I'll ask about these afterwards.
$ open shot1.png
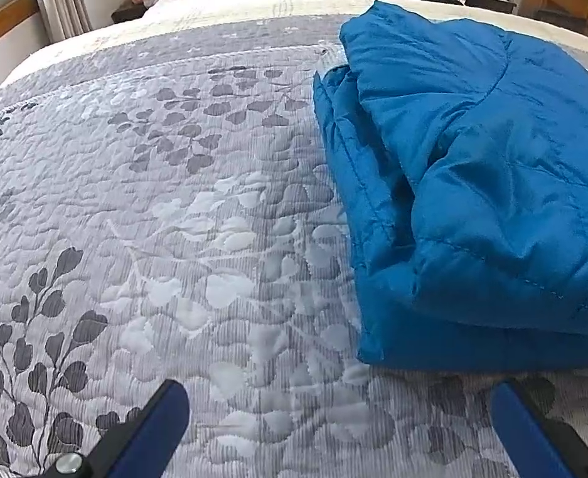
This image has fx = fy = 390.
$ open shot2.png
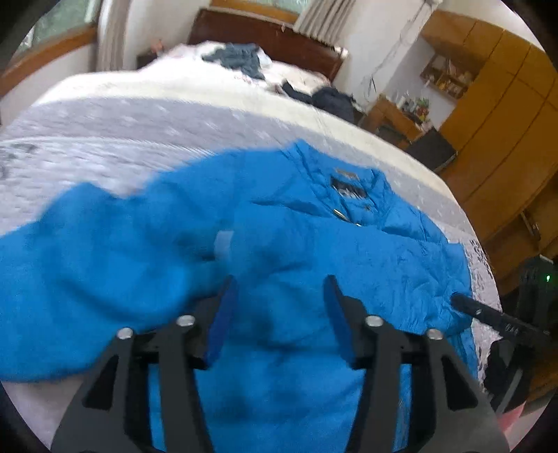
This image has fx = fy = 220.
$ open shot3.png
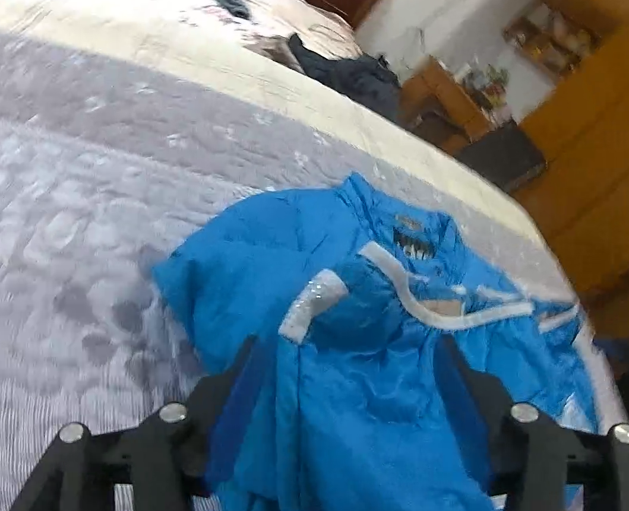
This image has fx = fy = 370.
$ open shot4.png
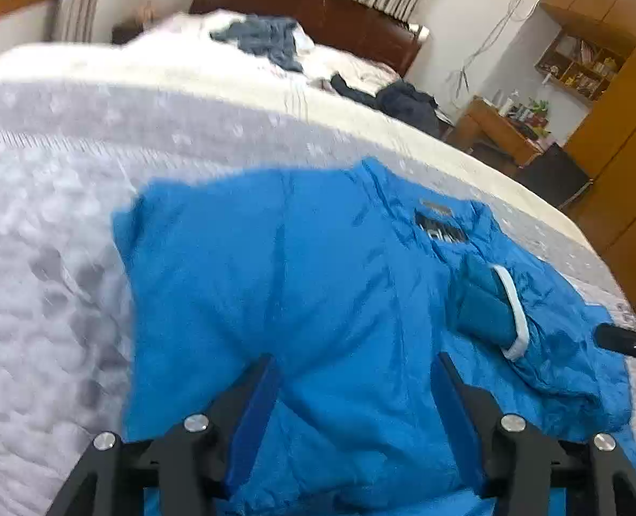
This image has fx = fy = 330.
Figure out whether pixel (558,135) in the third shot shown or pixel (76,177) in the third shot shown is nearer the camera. Pixel (76,177) in the third shot shown.
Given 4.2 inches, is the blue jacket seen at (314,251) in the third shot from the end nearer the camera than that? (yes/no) No.
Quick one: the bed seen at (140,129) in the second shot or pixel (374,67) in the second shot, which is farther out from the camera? Pixel (374,67) in the second shot.
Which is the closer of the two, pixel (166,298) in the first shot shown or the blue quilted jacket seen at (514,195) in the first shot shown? The blue quilted jacket seen at (514,195) in the first shot shown.
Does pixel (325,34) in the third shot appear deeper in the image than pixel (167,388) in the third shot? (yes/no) Yes.
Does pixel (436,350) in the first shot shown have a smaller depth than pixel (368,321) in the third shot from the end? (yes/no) No.
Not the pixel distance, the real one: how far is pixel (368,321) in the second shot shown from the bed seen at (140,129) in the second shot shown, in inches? Around 15 inches.
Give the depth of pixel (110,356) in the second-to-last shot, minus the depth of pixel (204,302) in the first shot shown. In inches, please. -2 inches.
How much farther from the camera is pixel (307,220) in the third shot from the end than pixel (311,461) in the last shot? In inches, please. 4 inches.
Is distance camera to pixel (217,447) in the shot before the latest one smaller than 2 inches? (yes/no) No.
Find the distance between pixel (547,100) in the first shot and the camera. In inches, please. Around 7 inches.
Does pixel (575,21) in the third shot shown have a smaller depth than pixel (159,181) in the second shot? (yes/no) No.
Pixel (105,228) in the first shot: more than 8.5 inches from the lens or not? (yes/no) Yes.
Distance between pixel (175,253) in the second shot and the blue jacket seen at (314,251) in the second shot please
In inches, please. Around 5 inches.
